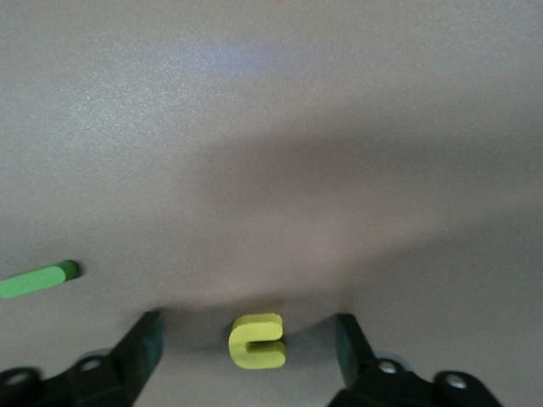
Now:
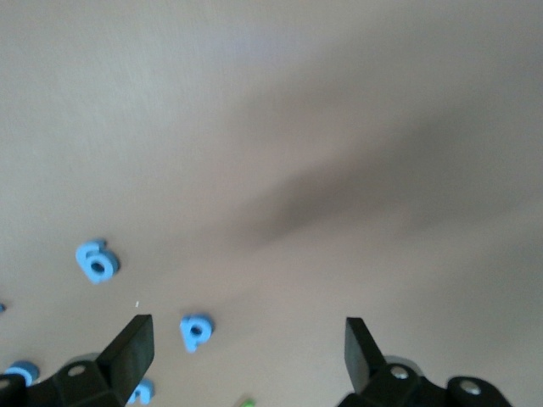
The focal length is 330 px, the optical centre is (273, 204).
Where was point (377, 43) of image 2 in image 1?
[222, 164]
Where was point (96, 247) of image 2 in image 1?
out of view
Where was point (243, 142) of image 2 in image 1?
[6, 255]
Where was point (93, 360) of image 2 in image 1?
on the gripper
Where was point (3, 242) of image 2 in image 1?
out of view
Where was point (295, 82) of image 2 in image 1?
[92, 190]
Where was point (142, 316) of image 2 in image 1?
on the gripper
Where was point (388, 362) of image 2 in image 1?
on the gripper
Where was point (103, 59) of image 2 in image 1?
out of view
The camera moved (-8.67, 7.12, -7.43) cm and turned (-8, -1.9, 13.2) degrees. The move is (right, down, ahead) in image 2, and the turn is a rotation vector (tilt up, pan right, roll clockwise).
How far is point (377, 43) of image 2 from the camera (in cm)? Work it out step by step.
Same point in image 1: (222, 164)
Lens distortion: small
Without the rotation = (222, 164) rotated by (8, 1.9, -13.2) degrees = (219, 129)
Shift in x = 219 - 377 = -158 px
Pixels from centre = 219 - 273 = -54 px
Depth = (focal length × move right - pixels from centre × move ahead) / shift = (330 × (-8.67) - (-54) × (-7.43)) / (-158) = (-2861.1 - 401.22) / (-158) = -3262.32 / (-158) = 20.6 cm
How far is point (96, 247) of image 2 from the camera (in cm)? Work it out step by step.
Same point in image 1: out of view, so can't triangulate
Estimated depth ≈ 24.6 cm
